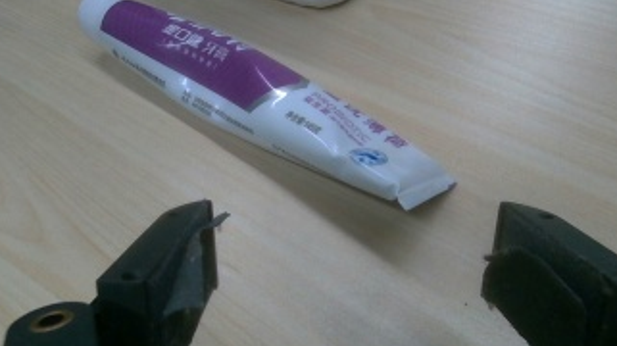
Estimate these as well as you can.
Input: Ignore everything else; how wide is the toothpaste tube? A rough figure will do.
Output: I'd put it at 3 cm.
Input: How far from the camera would you say the toothpaste tube is? A rough figure will do.
Output: That's 17 cm.
